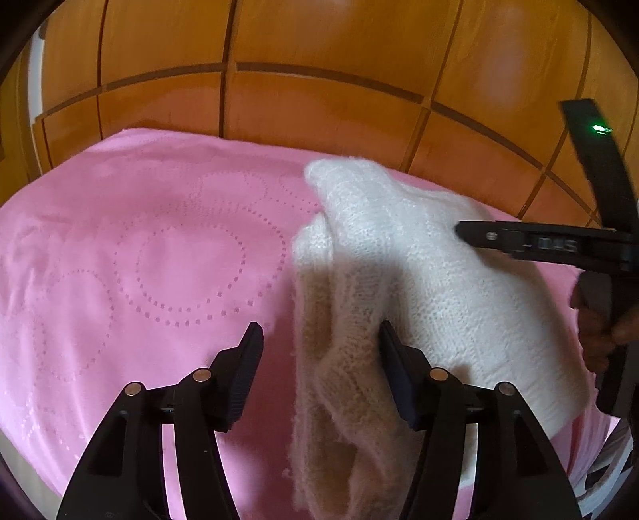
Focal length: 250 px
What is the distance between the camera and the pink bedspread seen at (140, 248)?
0.175 m
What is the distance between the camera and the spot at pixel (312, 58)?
0.309 m
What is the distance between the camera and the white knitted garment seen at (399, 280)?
0.139 m
